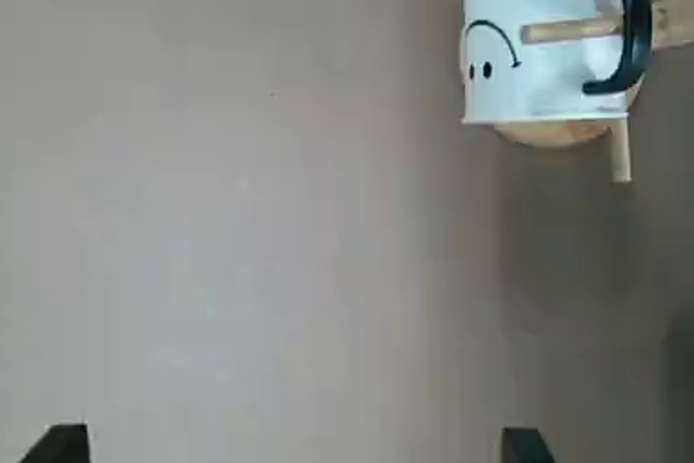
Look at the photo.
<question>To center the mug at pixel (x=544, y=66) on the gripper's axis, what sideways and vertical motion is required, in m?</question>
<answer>Right: 0.106m / up: 0.096m</answer>
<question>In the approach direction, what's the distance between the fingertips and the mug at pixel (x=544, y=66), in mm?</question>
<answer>203mm</answer>
